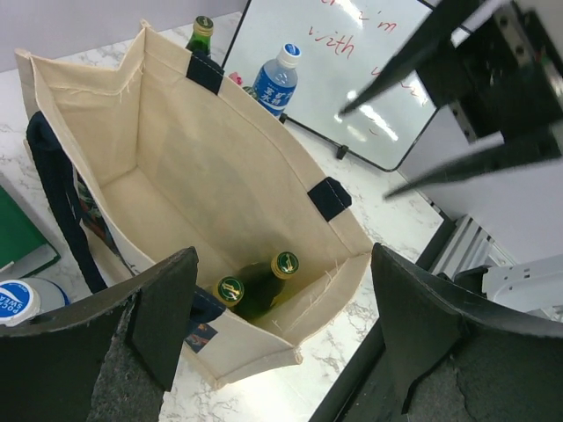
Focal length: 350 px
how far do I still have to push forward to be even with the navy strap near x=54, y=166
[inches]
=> Roughly 4.7 in.
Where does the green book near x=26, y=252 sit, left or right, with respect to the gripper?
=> My answer: left.
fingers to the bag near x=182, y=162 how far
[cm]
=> I estimate 35.4 cm.
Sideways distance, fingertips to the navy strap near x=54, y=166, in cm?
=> 18.3 cm left or so.
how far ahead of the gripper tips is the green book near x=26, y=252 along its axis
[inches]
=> 4.9 in ahead.
